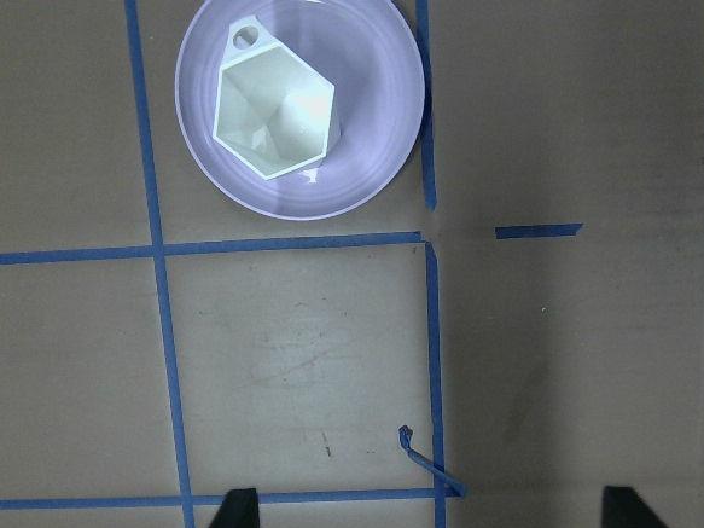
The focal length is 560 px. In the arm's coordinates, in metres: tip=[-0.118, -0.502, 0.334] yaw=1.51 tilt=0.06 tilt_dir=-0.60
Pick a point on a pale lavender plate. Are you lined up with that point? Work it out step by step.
Pale lavender plate: pixel (358, 42)
Going straight down, the gripper lands at: (416, 295)
Gap right in the picture ≈ -0.048 m
Gap up in the picture ≈ 0.210 m
Picture right, in the arm's axes = (cos(yaw), sin(yaw)) = (cos(1.51), sin(1.51)) = (0.061, 0.998)
Picture up, in the arm's axes = (-sin(yaw), cos(yaw)) = (-0.998, 0.061)
Move = gap right · picture right + gap up · picture up = -0.048 · (0.061, 0.998) + 0.210 · (-0.998, 0.061) = (-0.213, -0.035) m
Target = tip + move = (-0.118, -0.502) + (-0.213, -0.035) = (-0.331, -0.537) m
Distance to move = √((-0.213)² + (-0.035)²) = 0.216 m
Lined up (within 0.02 m)? 0.216 ≥ 0.02, so no
